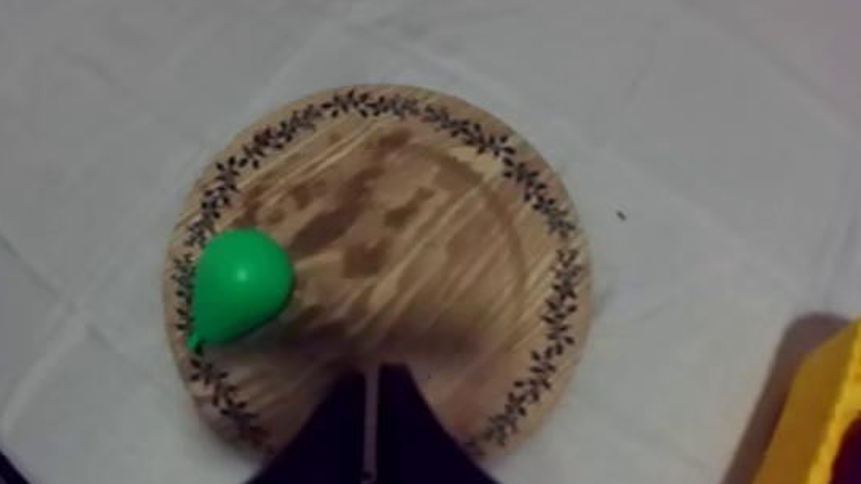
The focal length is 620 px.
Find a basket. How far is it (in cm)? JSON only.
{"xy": [798, 457], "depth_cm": 32.5}
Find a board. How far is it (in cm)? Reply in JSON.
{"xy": [448, 233], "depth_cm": 45.1}
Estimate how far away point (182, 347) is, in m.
0.418
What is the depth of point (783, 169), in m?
0.471
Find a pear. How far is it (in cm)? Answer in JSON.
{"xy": [237, 284], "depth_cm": 39.0}
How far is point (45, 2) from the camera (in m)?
0.538
